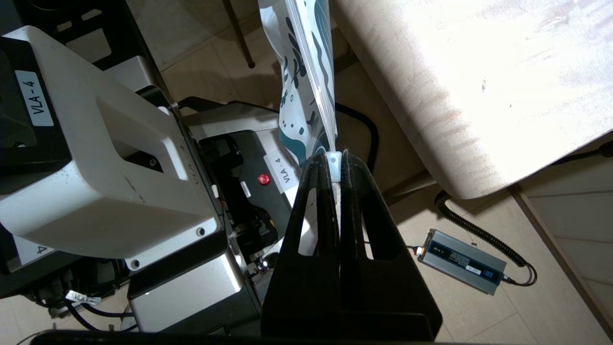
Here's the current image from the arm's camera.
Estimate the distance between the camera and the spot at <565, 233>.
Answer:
around 820 millimetres
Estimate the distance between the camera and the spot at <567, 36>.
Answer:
around 222 millimetres
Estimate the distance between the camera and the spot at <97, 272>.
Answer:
around 416 millimetres
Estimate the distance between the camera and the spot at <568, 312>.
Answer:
around 889 millimetres
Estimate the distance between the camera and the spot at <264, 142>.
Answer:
around 770 millimetres
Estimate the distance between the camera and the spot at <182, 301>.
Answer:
around 389 millimetres
